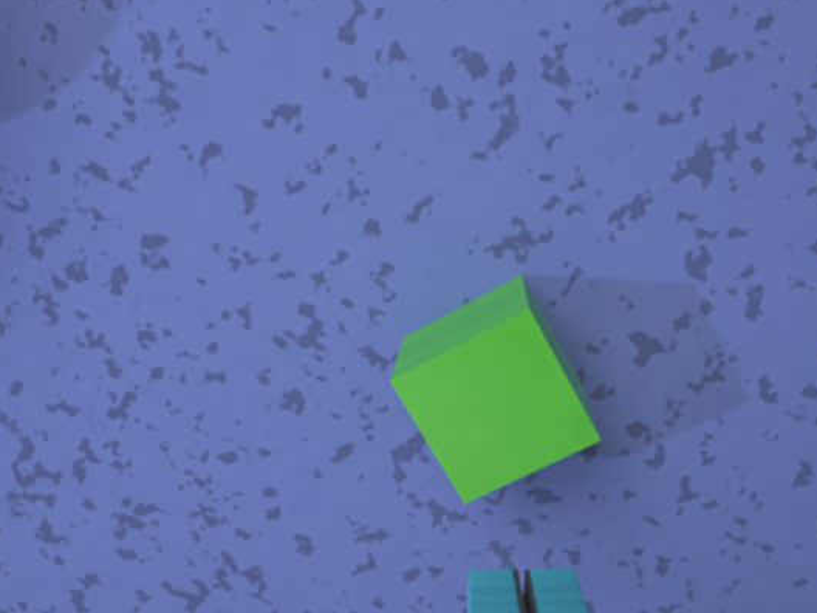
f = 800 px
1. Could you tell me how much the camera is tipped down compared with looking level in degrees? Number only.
75
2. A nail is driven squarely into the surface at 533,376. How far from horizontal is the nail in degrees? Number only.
90
